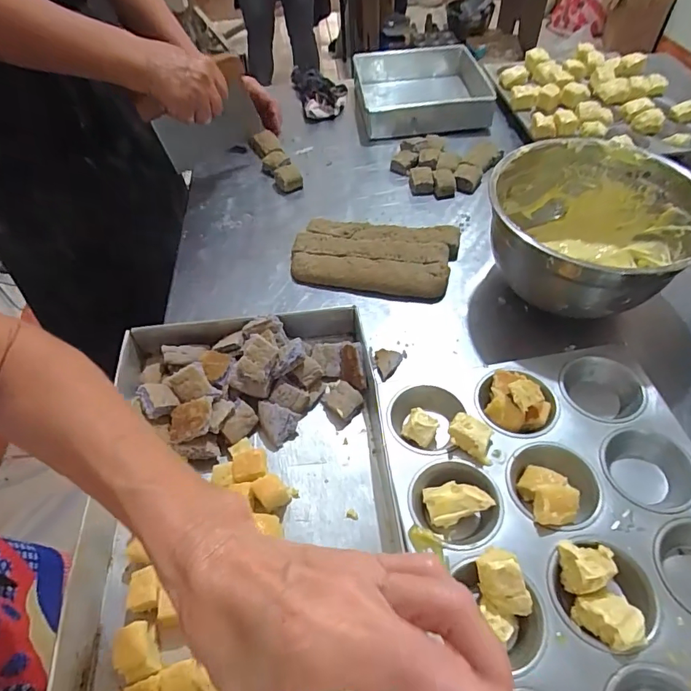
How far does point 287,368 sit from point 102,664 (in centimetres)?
26.6

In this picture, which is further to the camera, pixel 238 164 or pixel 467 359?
pixel 238 164

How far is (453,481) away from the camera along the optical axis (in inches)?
15.17

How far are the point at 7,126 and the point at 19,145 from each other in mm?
25

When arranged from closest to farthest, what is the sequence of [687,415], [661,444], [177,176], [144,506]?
[144,506] < [661,444] < [687,415] < [177,176]

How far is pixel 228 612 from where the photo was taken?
176mm

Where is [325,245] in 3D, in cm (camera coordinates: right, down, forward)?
(-2.5, -12.5, 58.7)

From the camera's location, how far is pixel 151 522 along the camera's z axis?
0.694 feet

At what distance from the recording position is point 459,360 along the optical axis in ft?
1.604

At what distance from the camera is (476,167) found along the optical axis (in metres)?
0.661

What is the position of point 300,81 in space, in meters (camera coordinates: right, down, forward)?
(-0.084, -0.496, 0.888)

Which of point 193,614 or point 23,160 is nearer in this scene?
point 193,614

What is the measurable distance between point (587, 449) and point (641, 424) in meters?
0.052

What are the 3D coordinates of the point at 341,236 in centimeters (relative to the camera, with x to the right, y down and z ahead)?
(-0.6, -13.7, 59.4)

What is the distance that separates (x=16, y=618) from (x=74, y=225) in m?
0.528

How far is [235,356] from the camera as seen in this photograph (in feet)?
1.532

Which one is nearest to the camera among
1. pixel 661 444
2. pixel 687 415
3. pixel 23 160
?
pixel 661 444

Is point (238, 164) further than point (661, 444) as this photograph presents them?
Yes

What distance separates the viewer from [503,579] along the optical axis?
0.313m

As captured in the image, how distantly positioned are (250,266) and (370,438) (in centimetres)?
28.1

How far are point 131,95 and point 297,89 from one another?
39.0 cm

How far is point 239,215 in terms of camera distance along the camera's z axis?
0.657 meters

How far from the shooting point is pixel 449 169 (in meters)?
0.661
